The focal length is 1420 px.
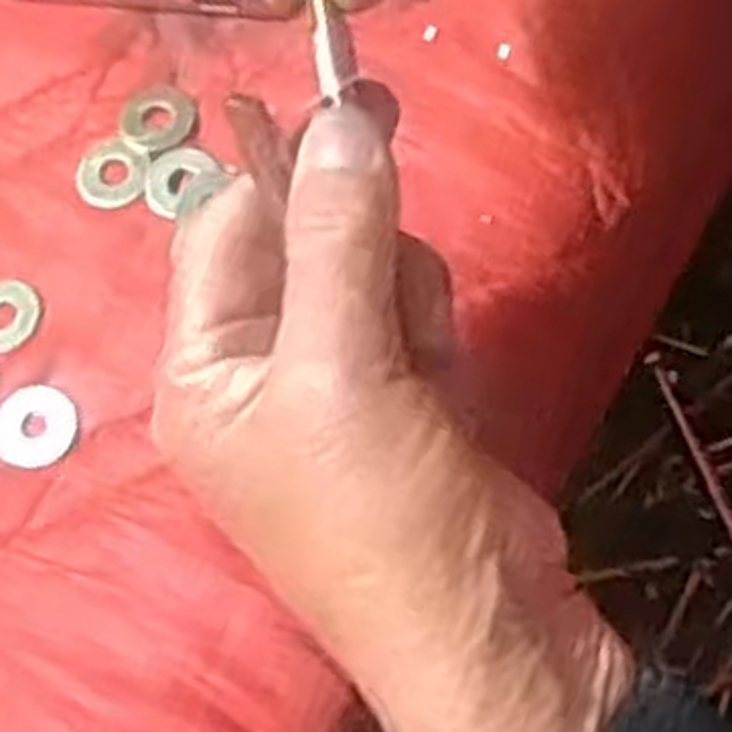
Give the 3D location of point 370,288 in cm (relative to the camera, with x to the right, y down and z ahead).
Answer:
(0.1, -1.5, 28.2)

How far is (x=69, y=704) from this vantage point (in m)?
0.372

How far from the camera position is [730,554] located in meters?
0.650

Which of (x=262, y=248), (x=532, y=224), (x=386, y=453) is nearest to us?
(x=386, y=453)

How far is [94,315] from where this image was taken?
0.406 m

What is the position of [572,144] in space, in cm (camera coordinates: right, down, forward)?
(5.9, -6.3, 39.8)

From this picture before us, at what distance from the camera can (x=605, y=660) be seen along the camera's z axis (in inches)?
11.69

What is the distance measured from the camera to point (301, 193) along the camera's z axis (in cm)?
29.1

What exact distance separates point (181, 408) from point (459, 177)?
0.125m

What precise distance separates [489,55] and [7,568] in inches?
7.64

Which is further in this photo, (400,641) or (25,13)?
(25,13)

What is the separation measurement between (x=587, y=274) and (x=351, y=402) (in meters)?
0.141

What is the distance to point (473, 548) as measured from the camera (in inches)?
11.01

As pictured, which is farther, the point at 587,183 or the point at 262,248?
the point at 587,183

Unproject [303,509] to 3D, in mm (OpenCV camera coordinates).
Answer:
(-12, 28, 282)

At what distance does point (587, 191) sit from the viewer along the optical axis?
1.301 feet

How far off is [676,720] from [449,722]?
0.045m

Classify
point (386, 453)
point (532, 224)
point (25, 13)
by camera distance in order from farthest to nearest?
1. point (25, 13)
2. point (532, 224)
3. point (386, 453)

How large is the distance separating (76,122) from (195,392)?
0.154 m

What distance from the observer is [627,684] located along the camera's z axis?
0.297 m

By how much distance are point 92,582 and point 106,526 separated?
1.5 cm

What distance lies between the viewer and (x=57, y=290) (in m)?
0.411
